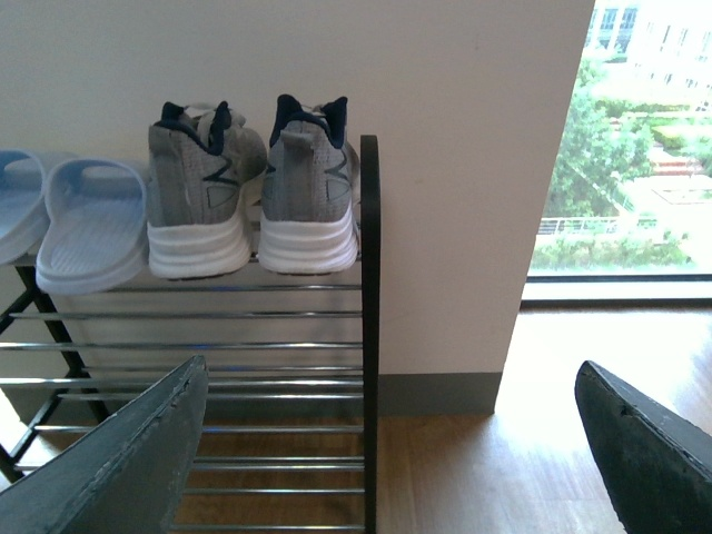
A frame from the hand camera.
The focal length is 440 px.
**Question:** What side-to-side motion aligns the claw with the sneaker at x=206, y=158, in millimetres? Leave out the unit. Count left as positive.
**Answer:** 113

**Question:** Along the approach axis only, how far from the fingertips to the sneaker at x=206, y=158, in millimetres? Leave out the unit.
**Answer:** 229

